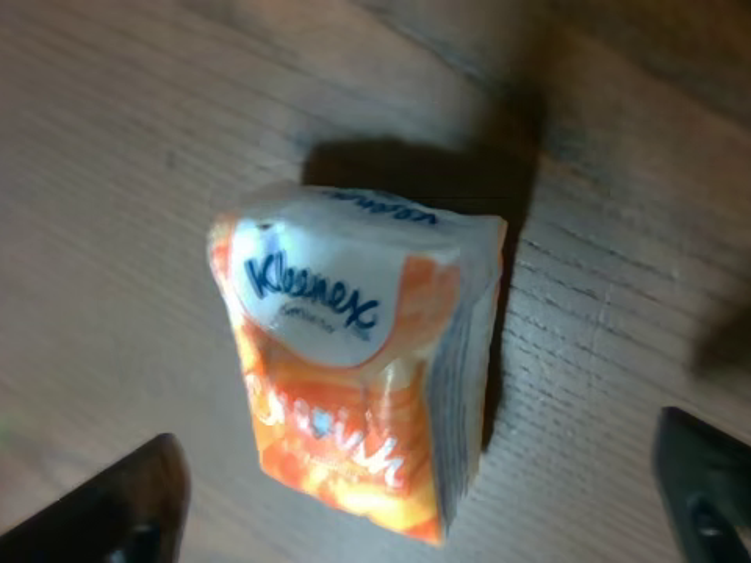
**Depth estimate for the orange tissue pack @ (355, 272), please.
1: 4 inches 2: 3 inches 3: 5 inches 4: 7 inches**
1

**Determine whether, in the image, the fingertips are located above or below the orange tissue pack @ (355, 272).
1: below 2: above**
1

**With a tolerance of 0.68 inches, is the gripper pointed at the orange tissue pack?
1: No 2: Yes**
1

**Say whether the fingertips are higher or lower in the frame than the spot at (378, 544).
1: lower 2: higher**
2

